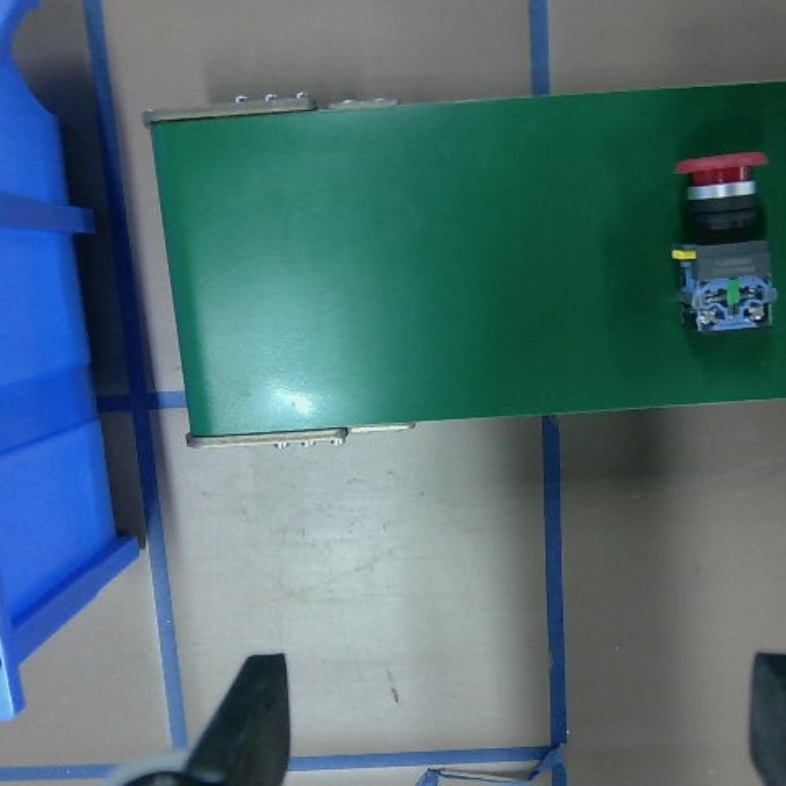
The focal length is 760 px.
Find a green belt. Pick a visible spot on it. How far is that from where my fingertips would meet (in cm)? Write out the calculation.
Where the fingertips would meet: pixel (526, 668), depth ≈ 16.0 cm
Green belt: pixel (464, 244), depth ≈ 36.2 cm
Ahead = object depth - fingertip depth = 36.2 - 16.0 = 20.2 cm
Right of the fingertips ≈ -1.4 cm
Down from the fingertips ≈ -13.0 cm
Distance = sqrt(ahead^2 + right^2 + down^2) = sqrt(20.2^2 + (-1.4)^2 + (-13.0)^2) = 24.1 cm
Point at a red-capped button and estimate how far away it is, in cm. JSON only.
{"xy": [724, 244], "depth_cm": 34.7}
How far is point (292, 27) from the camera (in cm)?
40.9
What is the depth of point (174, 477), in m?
0.451
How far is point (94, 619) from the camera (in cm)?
46.6
